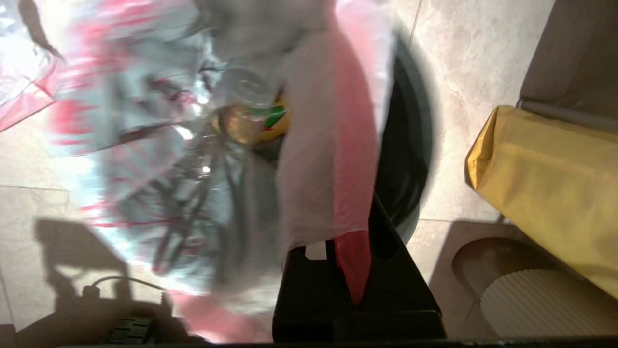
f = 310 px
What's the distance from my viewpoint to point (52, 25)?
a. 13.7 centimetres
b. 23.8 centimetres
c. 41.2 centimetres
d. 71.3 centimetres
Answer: c
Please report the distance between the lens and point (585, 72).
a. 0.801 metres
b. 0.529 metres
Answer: b
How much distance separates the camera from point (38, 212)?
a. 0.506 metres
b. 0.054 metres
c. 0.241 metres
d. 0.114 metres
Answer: a
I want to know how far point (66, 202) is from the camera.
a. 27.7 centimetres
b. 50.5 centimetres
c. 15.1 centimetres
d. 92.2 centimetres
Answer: b
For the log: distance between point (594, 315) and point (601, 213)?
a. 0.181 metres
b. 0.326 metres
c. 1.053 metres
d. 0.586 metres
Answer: a
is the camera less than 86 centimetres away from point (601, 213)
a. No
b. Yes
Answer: b
